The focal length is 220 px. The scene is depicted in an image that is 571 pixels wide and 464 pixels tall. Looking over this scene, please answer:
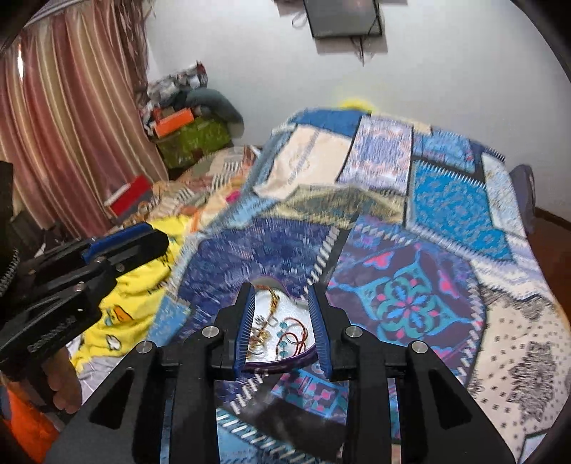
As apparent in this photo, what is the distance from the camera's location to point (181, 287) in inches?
12.35

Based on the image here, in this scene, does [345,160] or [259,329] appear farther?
[345,160]

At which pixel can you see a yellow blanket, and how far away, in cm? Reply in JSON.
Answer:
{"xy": [143, 296], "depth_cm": 40.6}

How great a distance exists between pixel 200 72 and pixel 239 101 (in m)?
0.43

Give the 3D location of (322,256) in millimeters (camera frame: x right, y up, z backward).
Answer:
(53, -25, -260)

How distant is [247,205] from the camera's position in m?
0.42

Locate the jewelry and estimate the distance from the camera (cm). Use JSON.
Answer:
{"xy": [282, 332], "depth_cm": 20.1}

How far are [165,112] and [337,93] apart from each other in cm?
117.4

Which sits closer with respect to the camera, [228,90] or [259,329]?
[259,329]

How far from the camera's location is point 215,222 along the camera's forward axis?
0.44m

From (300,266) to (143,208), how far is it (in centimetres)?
85.3

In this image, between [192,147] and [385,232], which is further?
[192,147]

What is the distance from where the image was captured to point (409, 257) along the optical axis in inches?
9.14

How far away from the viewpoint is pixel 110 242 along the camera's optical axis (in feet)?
0.41

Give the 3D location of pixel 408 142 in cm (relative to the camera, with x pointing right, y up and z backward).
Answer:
(36.5, 26.1, -49.7)

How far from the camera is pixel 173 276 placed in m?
0.36

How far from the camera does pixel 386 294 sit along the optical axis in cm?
20.7

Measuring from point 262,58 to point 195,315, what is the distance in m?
1.55

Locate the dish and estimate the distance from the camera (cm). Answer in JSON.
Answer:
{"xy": [286, 357], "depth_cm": 17.8}

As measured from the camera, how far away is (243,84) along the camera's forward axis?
1319 millimetres
